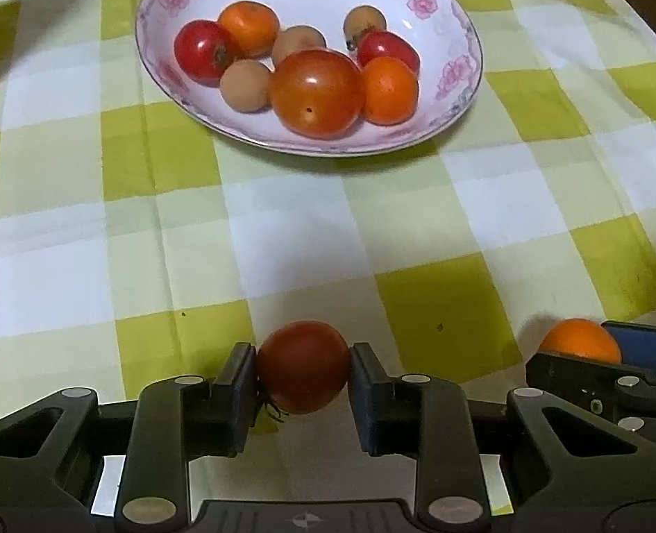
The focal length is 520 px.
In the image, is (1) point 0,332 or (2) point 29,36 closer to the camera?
(1) point 0,332

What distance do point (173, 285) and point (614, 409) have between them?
0.565 ft

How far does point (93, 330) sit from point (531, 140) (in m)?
0.249

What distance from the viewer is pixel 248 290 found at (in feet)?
0.707

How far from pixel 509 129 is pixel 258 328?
0.601 feet

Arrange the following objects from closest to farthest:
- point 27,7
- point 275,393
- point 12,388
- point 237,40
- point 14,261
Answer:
point 275,393 → point 12,388 → point 14,261 → point 237,40 → point 27,7

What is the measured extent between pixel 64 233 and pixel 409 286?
0.156 metres

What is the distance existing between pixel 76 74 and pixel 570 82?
1.017 ft

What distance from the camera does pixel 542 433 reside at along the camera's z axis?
8.0cm

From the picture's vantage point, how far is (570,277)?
0.800 feet

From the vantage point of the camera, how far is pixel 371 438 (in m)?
0.107

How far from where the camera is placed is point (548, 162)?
0.274 meters

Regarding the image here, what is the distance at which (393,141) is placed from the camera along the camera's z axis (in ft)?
0.729

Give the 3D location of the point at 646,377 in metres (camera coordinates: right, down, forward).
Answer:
(0.099, 0.036, 0.137)

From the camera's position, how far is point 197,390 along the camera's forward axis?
108 mm

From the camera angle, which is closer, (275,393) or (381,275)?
(275,393)

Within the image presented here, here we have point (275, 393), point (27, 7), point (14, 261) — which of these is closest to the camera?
point (275, 393)

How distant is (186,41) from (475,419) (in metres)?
0.211

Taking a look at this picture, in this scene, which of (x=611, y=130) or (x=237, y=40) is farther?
(x=611, y=130)

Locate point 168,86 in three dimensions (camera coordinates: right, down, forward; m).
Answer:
(-0.071, -0.080, 0.214)

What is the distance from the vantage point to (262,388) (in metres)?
0.151

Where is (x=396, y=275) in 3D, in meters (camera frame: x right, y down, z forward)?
(0.031, 0.004, 0.230)

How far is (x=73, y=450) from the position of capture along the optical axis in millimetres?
76
